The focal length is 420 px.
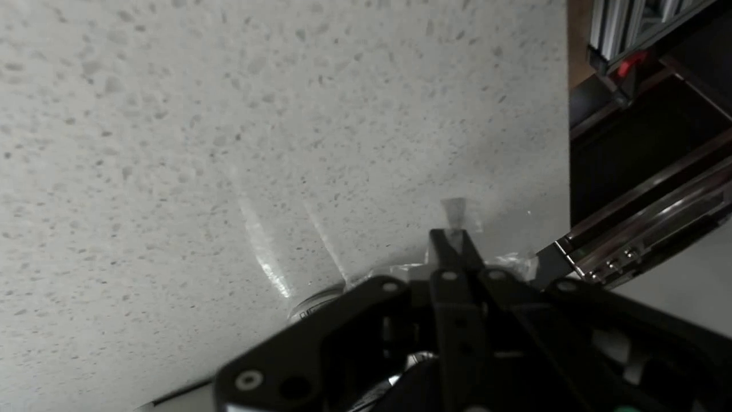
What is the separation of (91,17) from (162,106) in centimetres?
3.0

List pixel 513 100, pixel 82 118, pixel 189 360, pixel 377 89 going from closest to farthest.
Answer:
pixel 82 118 → pixel 377 89 → pixel 513 100 → pixel 189 360

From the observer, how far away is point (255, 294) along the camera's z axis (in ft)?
0.861

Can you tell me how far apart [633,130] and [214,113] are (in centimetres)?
151.7

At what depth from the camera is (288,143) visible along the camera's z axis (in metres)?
0.162

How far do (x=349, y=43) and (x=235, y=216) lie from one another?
0.091 metres

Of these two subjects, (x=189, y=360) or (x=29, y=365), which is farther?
(x=189, y=360)

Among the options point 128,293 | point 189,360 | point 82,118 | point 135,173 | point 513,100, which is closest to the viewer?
point 82,118

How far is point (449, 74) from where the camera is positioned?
0.174 metres

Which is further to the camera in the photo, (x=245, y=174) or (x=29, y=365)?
(x=29, y=365)

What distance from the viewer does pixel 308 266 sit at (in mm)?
265

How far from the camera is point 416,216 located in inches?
11.07

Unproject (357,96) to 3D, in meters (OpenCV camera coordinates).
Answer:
(-0.004, -0.042, 0.159)

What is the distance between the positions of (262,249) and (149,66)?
4.89 inches

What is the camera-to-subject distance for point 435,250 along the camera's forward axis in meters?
0.148

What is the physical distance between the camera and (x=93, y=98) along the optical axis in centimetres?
11.1

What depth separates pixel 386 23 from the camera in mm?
137

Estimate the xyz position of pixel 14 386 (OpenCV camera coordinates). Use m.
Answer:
(-0.180, 0.091, 0.213)

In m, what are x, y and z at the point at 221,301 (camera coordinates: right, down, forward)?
(-0.087, 0.056, 0.247)

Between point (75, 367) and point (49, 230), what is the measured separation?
12.8 cm

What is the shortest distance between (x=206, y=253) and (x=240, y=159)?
6.4 cm

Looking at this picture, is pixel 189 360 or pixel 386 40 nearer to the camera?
pixel 386 40

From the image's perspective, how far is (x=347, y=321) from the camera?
0.336ft
